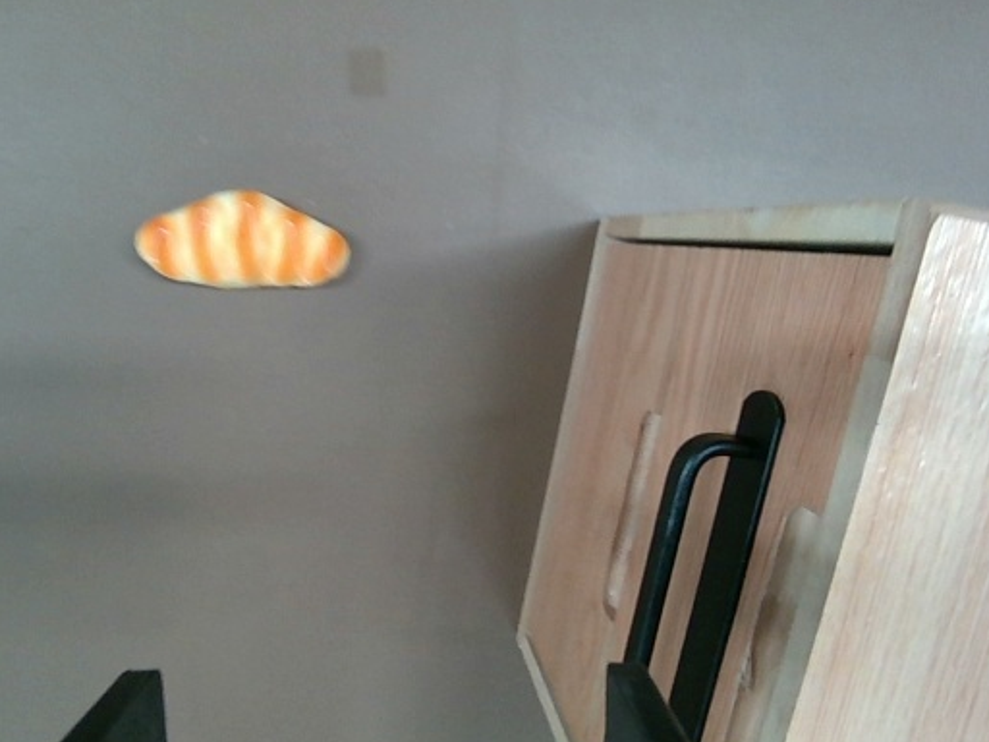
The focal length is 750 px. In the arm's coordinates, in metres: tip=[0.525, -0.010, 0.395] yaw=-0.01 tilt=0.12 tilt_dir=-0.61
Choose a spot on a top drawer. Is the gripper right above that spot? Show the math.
Top drawer: at (825, 412)
Spot straight below the gripper: (362, 351)
Error right in the picture ≈ 0.164 m
Error up in the picture ≈ 0.022 m (measured parallel to the ground, though from here the point appears below the landing spot)
Picture right, in the arm's axes = (cos(yaw), sin(yaw)) = (cos(-0.01), sin(-0.01)) = (1.000, -0.010)
Picture up, in the arm's axes = (-sin(yaw), cos(yaw)) = (0.010, 1.000)
Move = error right × picture right + error up × picture up = 0.164 × (1.000, -0.010) + 0.022 × (0.010, 1.000) = (0.164, 0.020) m
New position = tip + move = (0.525, -0.010) + (0.164, 0.020) = (0.689, 0.010) m
Length of the move = √(0.164² + 0.020²) = 0.165 m
Lined up (within 0.02 m)? 0.165 ≥ 0.02, so no
